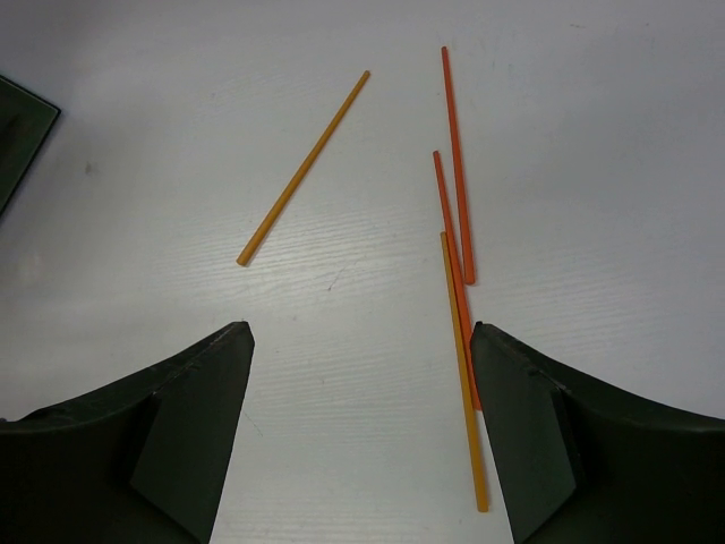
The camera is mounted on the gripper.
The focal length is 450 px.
The depth of the spot at <265, 156> is 373 mm.
The spot at <342, 19> appears at a camera distance of 376 mm.
In the real scene, the spot at <342, 19> and the spot at <470, 121> are separated by 148 mm, point to point.
When the spot at <252, 324> and the spot at <31, 120> are compared by camera distance, the farther is the spot at <31, 120>.
